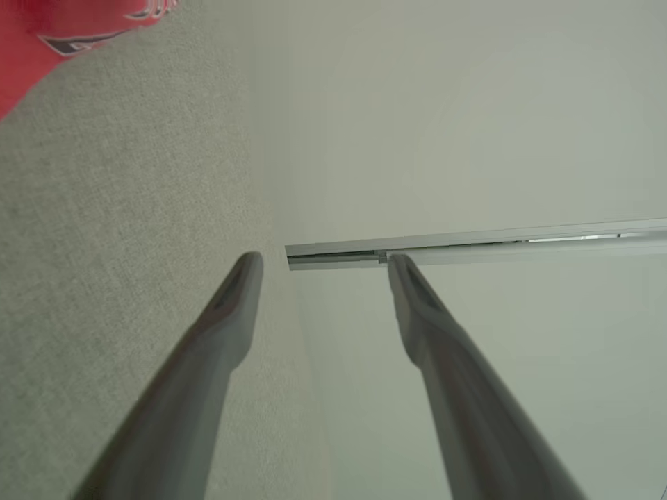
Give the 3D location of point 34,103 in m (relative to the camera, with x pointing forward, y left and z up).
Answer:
(0.127, 0.116, 0.057)

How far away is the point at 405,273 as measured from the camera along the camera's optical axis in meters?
0.09

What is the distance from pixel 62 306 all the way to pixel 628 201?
2.750 feet

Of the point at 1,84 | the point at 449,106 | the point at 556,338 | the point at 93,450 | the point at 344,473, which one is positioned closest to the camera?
the point at 1,84

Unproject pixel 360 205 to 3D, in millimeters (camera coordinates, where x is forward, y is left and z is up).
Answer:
(709, -56, 92)

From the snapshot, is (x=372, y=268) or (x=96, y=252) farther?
(x=372, y=268)

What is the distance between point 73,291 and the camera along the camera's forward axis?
140 mm

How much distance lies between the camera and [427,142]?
2.088 ft

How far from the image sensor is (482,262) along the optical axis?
710 millimetres

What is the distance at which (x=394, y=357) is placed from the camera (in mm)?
869

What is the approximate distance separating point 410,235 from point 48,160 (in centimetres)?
65.1

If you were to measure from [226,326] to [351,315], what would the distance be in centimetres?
77.4

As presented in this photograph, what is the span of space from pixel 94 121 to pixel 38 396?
0.12 m

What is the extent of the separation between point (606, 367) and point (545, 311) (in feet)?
0.62

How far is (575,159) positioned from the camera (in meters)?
0.61

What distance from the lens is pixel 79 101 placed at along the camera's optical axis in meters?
0.15

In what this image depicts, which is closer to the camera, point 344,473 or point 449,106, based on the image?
point 449,106

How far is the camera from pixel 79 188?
0.14 metres

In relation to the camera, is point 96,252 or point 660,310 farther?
point 660,310

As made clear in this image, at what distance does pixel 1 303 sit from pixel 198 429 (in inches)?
4.08

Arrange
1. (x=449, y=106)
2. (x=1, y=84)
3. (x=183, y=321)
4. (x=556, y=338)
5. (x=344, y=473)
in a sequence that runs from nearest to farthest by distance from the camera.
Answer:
(x=1, y=84)
(x=183, y=321)
(x=449, y=106)
(x=556, y=338)
(x=344, y=473)

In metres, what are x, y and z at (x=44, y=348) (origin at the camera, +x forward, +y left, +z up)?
(0.128, 0.110, -0.038)

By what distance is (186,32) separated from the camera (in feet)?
0.76
